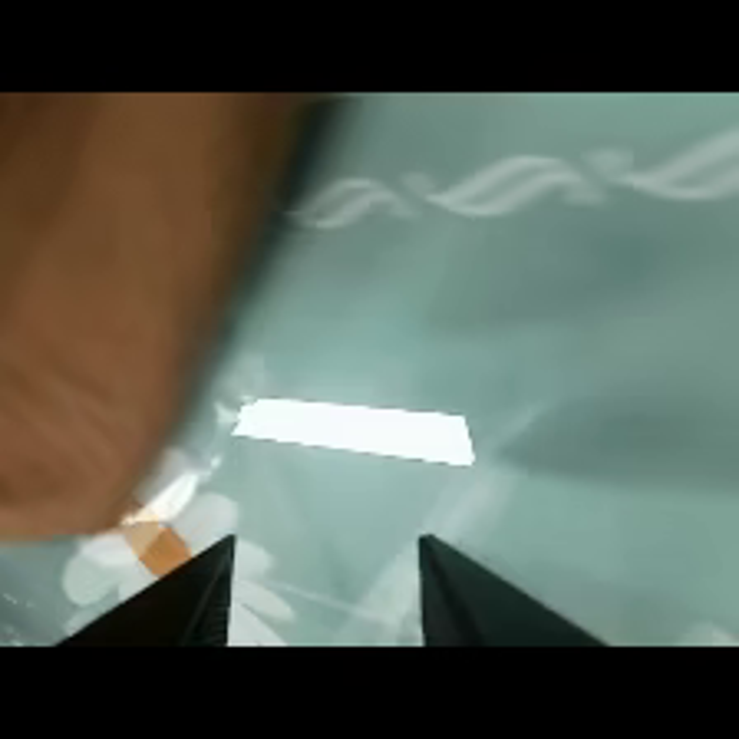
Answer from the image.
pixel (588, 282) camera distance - 5.5 in.
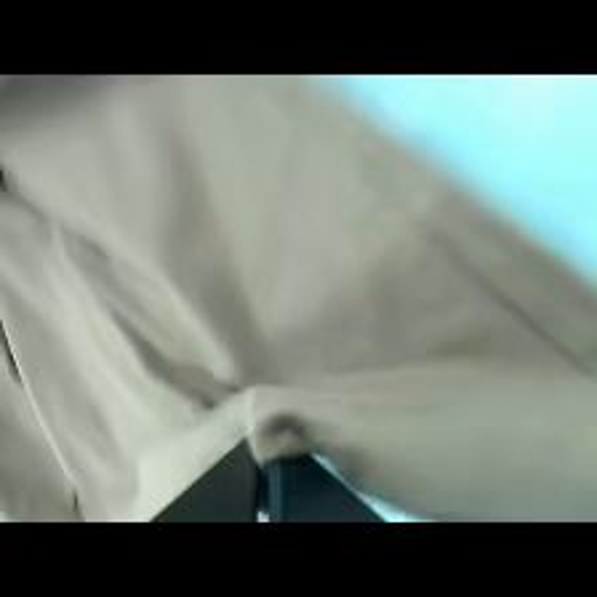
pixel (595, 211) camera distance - 5.9 in.
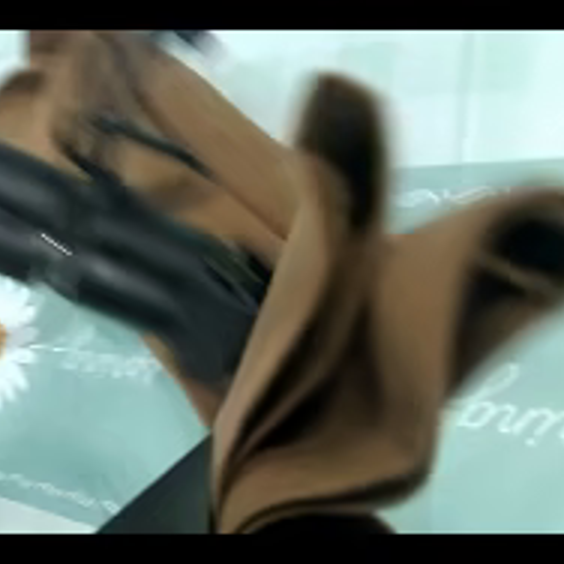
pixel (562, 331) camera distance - 14.9 in.
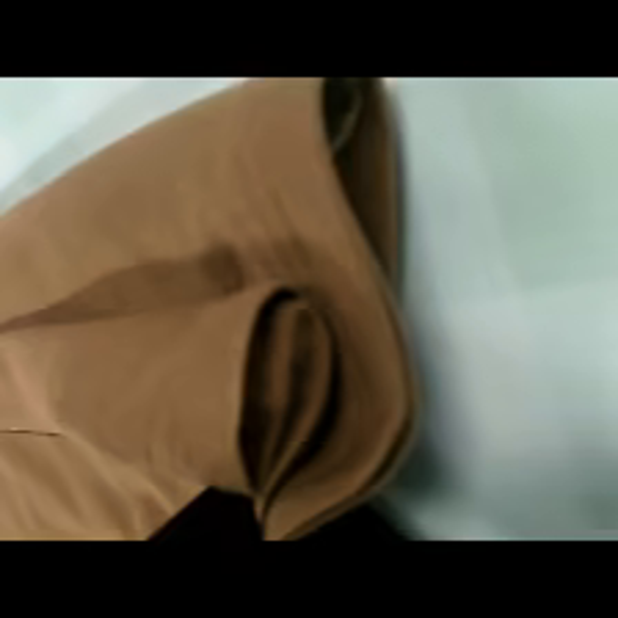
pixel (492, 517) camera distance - 5.4 in.
